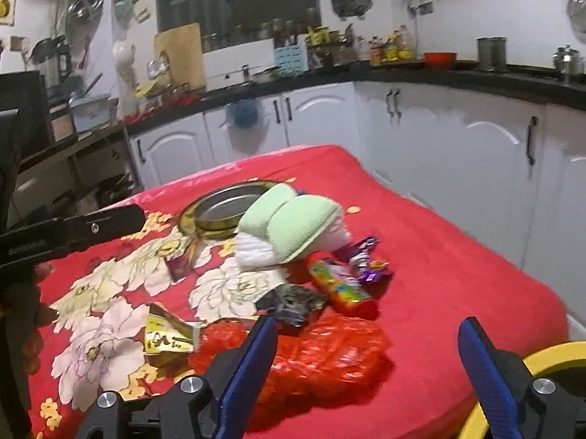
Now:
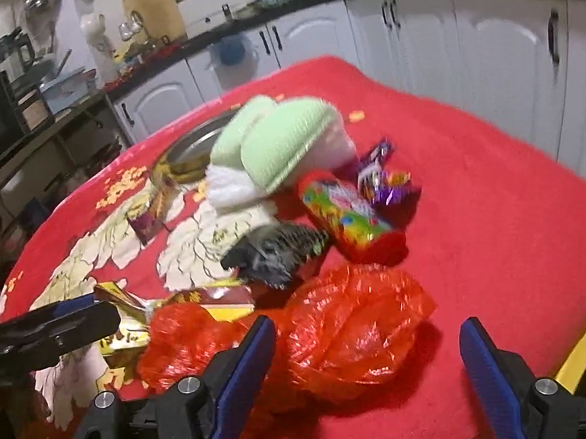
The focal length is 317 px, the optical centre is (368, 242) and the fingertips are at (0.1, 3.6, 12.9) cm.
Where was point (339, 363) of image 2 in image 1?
[331, 367]
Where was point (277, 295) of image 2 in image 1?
[294, 329]
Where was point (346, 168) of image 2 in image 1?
[343, 252]
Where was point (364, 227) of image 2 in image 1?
[352, 294]
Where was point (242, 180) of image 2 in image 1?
[264, 248]
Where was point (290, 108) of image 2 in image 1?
[308, 201]
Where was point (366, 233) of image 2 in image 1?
[353, 298]
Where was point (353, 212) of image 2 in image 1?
[345, 283]
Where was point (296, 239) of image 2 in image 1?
[307, 297]
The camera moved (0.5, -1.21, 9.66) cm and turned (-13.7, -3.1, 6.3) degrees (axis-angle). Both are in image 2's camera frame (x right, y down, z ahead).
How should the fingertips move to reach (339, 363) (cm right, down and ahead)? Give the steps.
Match in image 1: (331, 367)
Lens distortion: too large to triangulate
Depth by eye ~ 11.9 cm
Right of the camera ~ -1.1 cm
Down from the camera ~ 4.8 cm
Offset = (right, down, depth) - fingertips = (-1.1, 4.8, 11.9) - (0.1, 3.6, 12.9) = (-1.2, 1.2, -1.0) cm
If I closed now, would that point be between the fingertips? yes
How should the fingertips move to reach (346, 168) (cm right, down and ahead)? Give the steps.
Match in image 1: (343, 252)
Lens distortion: too large to triangulate
Depth by eye ~ 24.8 cm
Right of the camera = (x - centre x) * depth / focal length = (346 - 368) * 24.8 / 317 = -1.7 cm
Down from the camera = (y - centre y) * depth / focal length = (168 - 242) * 24.8 / 317 = -5.8 cm
Offset = (right, down, depth) - fingertips = (-1.7, -5.8, 24.8) - (0.1, 3.6, 12.9) = (-1.8, -9.4, 11.9) cm
If I closed now, would that point be between the fingertips? no
